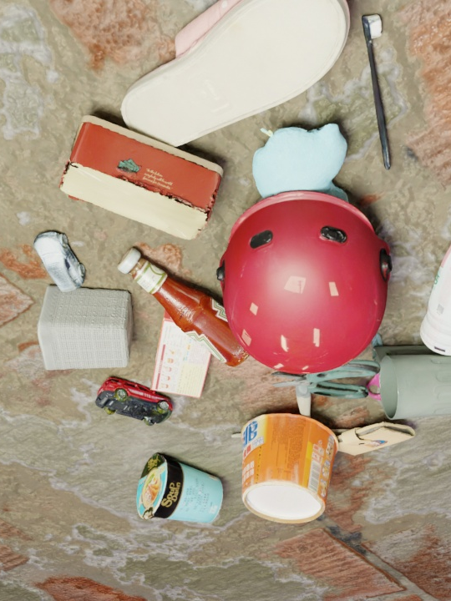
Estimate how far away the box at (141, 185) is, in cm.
85.4
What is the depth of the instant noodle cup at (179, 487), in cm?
129.0
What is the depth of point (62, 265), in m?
0.97
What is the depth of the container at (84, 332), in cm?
103.5
